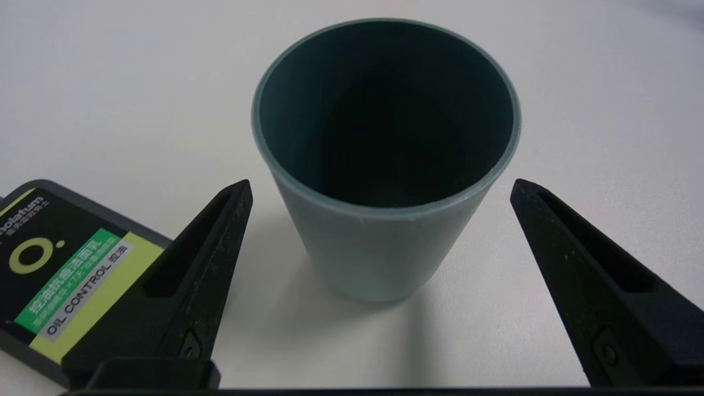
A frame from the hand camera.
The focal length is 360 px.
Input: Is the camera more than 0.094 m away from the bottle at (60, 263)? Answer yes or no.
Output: Yes
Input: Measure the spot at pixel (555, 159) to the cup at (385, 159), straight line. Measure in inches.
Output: I'd say 4.5 in.
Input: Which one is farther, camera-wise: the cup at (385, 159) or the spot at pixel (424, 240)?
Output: Probably the cup at (385, 159).
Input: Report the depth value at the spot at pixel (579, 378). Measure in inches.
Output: Looks like 6.2 in.
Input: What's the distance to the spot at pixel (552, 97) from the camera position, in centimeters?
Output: The camera is 23.9 cm from the spot at pixel (552, 97).
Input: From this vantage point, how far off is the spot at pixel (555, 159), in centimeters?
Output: Maybe 21.4 cm.
